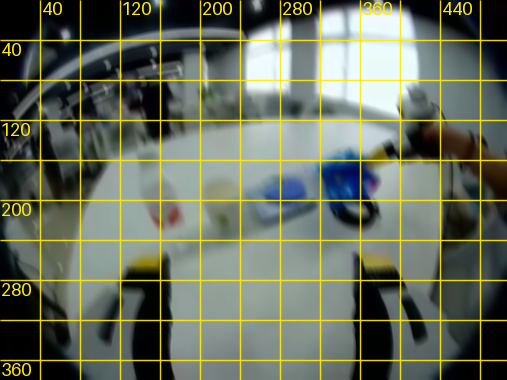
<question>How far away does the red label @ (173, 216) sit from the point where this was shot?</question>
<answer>Around 21.4 centimetres.</answer>
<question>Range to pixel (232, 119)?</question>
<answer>Around 260.5 centimetres.</answer>
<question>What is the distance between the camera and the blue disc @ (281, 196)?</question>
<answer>Around 36.8 centimetres.</answer>
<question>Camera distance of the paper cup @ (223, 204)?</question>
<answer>Around 24.4 centimetres.</answer>
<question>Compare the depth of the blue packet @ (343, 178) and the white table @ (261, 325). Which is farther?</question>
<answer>The blue packet.</answer>
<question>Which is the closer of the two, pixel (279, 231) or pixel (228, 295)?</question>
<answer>Pixel (228, 295).</answer>
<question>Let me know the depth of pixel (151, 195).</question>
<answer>Around 18.6 centimetres.</answer>
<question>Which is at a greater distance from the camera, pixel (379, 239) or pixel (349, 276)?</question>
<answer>Pixel (379, 239).</answer>
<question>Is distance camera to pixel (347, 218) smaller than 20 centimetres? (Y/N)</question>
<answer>N.</answer>
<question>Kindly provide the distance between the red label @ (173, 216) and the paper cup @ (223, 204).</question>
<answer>Around 7.7 centimetres.</answer>
